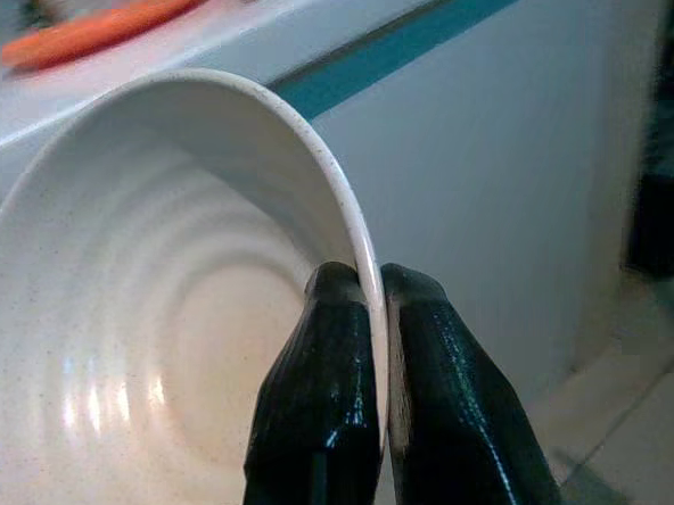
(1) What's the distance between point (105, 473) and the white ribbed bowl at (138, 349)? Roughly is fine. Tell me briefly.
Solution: I get 41 mm.
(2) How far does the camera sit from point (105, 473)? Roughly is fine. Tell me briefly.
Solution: Estimated at 152 mm.
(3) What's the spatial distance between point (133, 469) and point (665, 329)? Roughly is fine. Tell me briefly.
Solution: Estimated: 1078 mm.
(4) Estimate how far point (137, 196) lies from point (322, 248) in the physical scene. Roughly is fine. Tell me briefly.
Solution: It comes to 74 mm.
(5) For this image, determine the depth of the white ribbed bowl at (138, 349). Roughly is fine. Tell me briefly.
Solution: 166 mm.
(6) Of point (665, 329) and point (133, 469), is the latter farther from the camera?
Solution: no
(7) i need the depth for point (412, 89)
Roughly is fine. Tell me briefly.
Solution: It's about 415 mm away.
